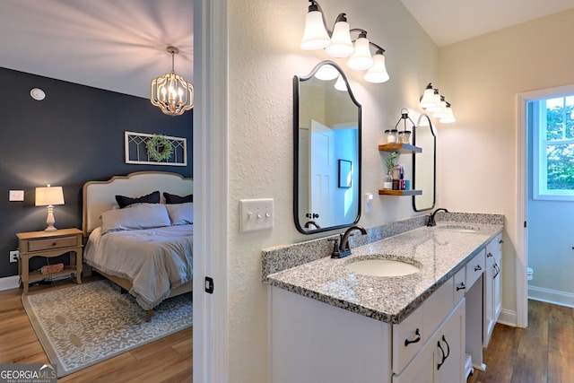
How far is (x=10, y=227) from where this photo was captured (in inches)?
130

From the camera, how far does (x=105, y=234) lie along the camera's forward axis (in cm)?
331

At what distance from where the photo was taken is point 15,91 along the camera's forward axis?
3.30 metres

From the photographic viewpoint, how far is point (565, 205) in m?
2.84

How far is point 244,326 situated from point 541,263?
336 cm

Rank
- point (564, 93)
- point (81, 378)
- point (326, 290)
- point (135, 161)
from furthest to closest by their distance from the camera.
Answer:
point (135, 161), point (564, 93), point (81, 378), point (326, 290)

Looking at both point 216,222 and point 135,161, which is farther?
point 135,161

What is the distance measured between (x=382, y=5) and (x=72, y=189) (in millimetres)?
4057

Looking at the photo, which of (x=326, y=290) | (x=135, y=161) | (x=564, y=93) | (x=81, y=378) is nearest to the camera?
(x=326, y=290)

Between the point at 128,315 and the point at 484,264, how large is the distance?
2.85m

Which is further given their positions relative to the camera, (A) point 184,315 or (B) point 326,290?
(A) point 184,315

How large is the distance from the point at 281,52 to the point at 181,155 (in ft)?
13.3

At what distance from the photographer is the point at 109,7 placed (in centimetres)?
211

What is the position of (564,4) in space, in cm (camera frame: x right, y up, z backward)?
(209, 140, -216)

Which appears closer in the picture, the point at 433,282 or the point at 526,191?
the point at 433,282

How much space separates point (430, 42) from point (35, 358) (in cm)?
400

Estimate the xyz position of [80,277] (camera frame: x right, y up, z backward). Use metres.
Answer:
(-2.51, -1.05, -3.48)

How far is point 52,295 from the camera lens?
309 centimetres

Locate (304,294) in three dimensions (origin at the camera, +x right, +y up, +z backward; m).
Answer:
(0.06, -0.35, -0.97)

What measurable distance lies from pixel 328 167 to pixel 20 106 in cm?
391

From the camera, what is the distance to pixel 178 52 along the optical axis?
9.42 ft

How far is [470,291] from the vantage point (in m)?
1.88

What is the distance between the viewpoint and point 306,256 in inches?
49.3
